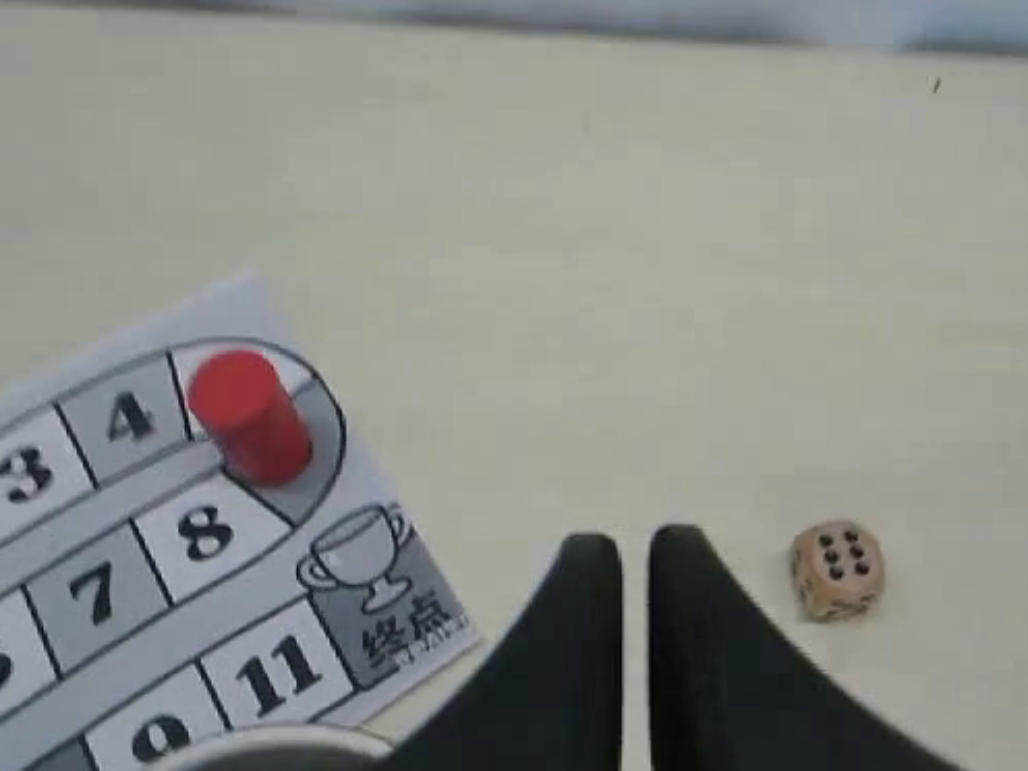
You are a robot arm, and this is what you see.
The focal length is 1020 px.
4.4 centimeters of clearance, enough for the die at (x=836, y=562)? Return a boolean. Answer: True
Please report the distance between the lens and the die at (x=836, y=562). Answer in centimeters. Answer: ~39.1 centimeters.
